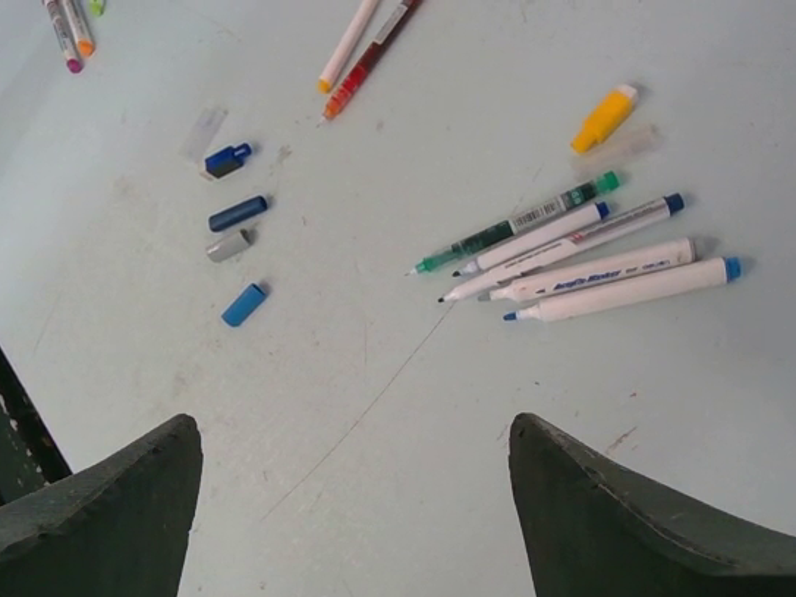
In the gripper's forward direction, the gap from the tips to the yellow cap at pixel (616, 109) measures 22.9 centimeters.
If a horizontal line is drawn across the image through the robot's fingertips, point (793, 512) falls below it.
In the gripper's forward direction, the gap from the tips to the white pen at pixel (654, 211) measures 17.4 centimeters.
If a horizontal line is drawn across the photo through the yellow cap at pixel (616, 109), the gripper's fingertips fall below it.
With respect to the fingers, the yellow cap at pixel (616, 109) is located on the right.
